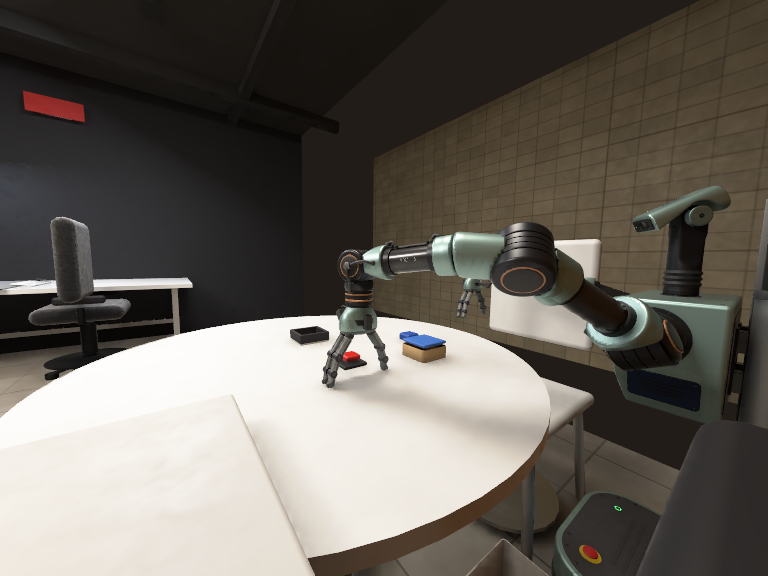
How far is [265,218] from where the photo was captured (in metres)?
4.325

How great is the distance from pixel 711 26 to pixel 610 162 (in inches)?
39.12

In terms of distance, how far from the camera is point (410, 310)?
16.162 feet

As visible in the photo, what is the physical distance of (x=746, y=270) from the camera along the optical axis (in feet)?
6.658

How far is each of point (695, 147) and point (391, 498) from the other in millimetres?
3322

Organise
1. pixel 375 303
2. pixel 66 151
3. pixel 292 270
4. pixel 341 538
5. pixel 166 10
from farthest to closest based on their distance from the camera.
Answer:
1. pixel 375 303
2. pixel 292 270
3. pixel 66 151
4. pixel 166 10
5. pixel 341 538

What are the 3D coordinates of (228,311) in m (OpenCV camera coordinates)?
(-2.260, 0.342, 4.133)

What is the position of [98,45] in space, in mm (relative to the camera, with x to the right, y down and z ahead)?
(-2603, -2211, 2593)

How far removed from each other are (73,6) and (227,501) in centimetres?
388.7

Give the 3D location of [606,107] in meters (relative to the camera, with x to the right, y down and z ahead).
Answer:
(2.054, -1.666, 2.625)

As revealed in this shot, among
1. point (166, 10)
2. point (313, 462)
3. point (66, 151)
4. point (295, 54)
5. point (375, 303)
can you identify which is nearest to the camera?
point (313, 462)

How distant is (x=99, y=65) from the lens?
2.932 m

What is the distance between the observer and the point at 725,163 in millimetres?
2083

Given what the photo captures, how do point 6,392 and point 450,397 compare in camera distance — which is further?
point 6,392

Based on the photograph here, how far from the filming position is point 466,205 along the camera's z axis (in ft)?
12.806

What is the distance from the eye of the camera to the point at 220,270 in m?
4.027

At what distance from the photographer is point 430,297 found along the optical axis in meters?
4.529

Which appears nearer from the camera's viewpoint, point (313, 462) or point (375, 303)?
point (313, 462)

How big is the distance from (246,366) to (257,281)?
399.0cm

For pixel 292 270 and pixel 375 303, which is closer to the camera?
pixel 292 270

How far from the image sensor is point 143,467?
28.5 cm

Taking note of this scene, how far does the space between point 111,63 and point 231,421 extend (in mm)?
4044

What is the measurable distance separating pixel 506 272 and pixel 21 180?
4720 mm
